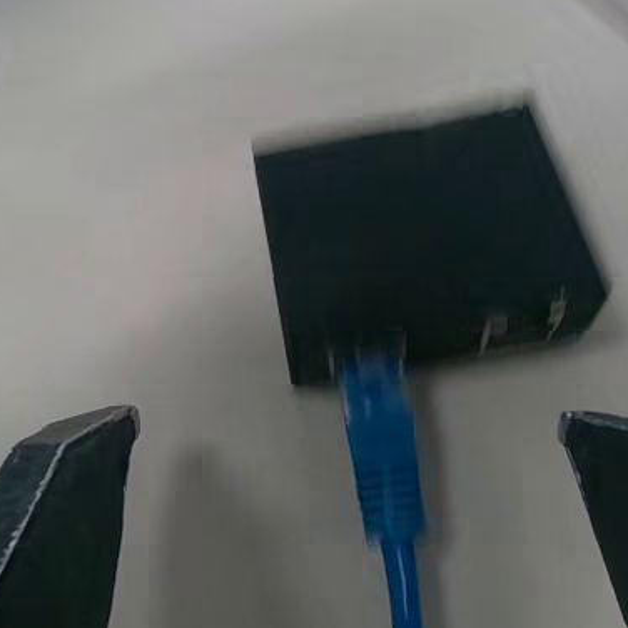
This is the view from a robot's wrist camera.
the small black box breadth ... 5 centimeters
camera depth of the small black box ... 11 centimeters
